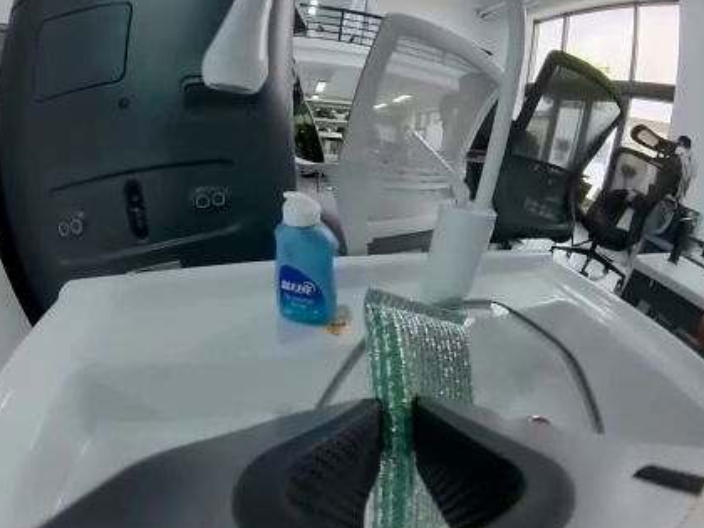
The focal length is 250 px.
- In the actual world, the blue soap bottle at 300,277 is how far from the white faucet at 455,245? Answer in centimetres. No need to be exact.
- 14 cm.
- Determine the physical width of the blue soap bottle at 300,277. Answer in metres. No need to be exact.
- 0.05 m.
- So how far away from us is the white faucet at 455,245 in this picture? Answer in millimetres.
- 227 mm.
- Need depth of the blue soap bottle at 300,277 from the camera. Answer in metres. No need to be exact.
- 0.20 m.
